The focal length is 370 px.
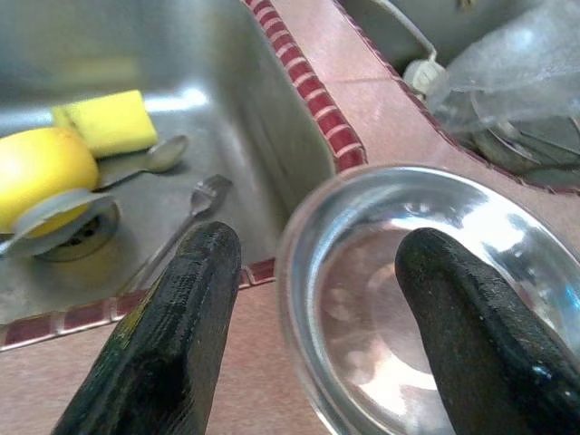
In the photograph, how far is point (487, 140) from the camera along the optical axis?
0.488m

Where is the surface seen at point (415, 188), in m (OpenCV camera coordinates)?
(0.062, -0.014, 0.183)

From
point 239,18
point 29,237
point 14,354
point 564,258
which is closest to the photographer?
point 14,354

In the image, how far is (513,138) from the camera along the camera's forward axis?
500mm

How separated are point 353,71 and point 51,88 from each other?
1.012 feet

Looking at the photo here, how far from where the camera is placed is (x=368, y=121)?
250 millimetres

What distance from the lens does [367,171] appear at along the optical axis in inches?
6.89

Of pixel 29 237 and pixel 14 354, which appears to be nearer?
pixel 14 354

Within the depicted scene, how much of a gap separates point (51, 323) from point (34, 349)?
1.2 centimetres

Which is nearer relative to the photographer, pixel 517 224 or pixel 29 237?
pixel 517 224

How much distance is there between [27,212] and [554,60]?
0.614 metres

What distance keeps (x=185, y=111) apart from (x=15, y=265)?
0.754ft

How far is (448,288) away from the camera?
0.078m

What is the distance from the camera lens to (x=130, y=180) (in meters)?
0.383

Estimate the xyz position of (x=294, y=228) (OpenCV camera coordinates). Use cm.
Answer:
(0.1, 0.6, 16.0)

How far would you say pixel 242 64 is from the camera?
0.364m

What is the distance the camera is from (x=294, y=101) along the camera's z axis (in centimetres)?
28.1

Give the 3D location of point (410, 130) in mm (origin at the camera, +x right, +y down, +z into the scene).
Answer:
(82, -58, 250)

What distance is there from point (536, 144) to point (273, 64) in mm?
397

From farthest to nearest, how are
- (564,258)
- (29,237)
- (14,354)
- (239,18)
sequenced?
(239,18)
(29,237)
(564,258)
(14,354)

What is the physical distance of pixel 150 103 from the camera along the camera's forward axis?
0.418 meters

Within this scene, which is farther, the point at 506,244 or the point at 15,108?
the point at 15,108

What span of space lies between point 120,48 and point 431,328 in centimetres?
39.7
